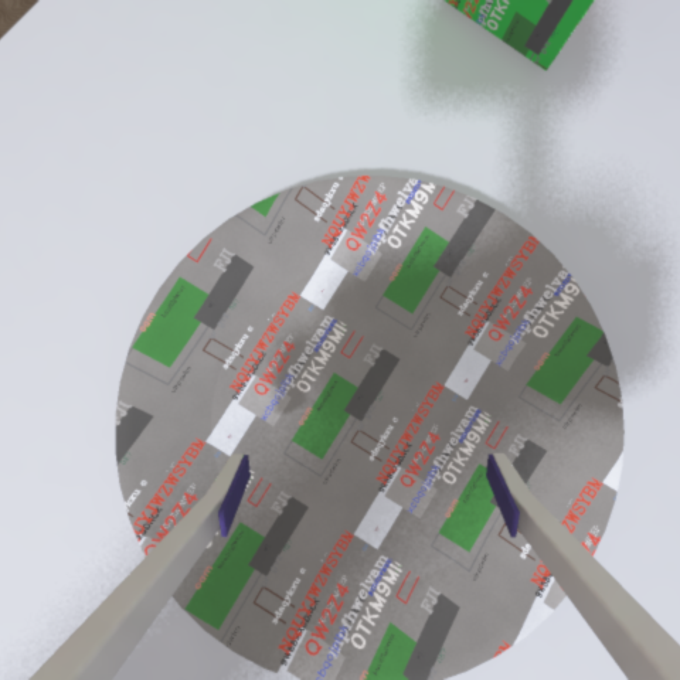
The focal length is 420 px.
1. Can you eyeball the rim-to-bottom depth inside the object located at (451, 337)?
1.1 cm
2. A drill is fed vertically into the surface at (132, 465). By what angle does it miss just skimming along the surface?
68°
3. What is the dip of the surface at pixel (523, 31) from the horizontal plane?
79°
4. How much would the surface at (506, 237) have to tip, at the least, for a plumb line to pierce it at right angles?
21°
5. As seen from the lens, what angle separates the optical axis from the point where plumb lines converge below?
4°
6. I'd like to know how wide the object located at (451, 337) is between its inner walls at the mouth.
20.1 cm
